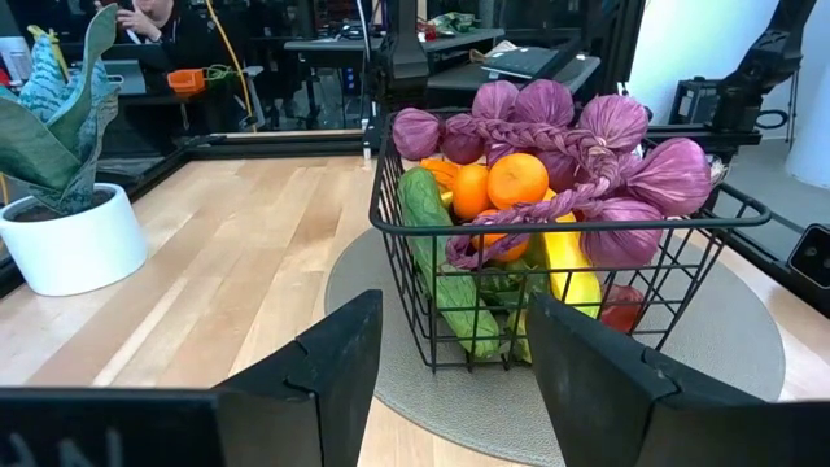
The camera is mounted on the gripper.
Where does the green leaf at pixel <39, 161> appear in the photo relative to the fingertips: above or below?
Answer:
Above.
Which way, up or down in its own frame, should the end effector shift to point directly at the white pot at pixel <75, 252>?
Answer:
Down.
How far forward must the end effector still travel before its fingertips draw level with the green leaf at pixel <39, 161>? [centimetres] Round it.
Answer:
About 24 cm.
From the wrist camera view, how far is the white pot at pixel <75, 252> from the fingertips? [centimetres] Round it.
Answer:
About 41 cm.
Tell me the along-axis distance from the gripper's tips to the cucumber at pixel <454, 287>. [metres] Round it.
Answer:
About 0.14 m.
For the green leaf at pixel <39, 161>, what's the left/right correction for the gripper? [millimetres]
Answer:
Left: 318 mm.
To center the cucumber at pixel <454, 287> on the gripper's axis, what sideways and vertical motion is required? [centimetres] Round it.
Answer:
Right: 1 cm; down: 7 cm.
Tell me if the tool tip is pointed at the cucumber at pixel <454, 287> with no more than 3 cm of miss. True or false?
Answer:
False.
